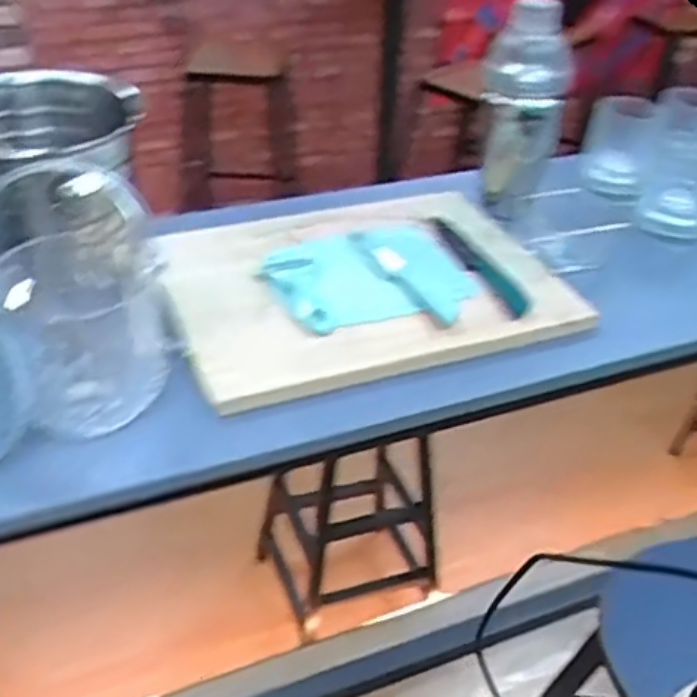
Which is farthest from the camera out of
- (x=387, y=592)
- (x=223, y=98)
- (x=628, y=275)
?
(x=223, y=98)

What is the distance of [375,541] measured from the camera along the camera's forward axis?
165.4 cm

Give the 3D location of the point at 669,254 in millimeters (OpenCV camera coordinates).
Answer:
(357, -104, 937)

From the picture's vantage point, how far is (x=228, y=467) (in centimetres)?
63.8

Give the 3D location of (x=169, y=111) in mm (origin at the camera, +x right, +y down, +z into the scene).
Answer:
(-536, -708, 2489)

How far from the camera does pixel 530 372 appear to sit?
725 millimetres

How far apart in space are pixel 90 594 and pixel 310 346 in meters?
1.181

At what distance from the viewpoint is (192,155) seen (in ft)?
8.730

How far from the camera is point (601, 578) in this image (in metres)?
1.324

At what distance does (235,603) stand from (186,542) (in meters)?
0.167

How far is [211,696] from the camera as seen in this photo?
4.849 ft

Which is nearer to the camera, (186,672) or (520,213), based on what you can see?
(520,213)

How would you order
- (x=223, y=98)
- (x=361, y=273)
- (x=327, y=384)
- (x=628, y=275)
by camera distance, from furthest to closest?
(x=223, y=98), (x=628, y=275), (x=361, y=273), (x=327, y=384)

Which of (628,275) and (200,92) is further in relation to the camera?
(200,92)

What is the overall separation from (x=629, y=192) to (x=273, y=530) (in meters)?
1.079

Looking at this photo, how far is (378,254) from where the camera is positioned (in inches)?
33.21

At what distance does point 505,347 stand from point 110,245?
350 mm

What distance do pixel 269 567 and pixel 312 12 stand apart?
5.657ft

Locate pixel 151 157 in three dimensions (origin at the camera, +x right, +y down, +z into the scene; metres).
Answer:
(-0.641, -0.622, 2.707)

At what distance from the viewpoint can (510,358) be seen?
734 millimetres

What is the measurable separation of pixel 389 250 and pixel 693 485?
1815 mm

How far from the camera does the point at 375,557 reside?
1.655 metres
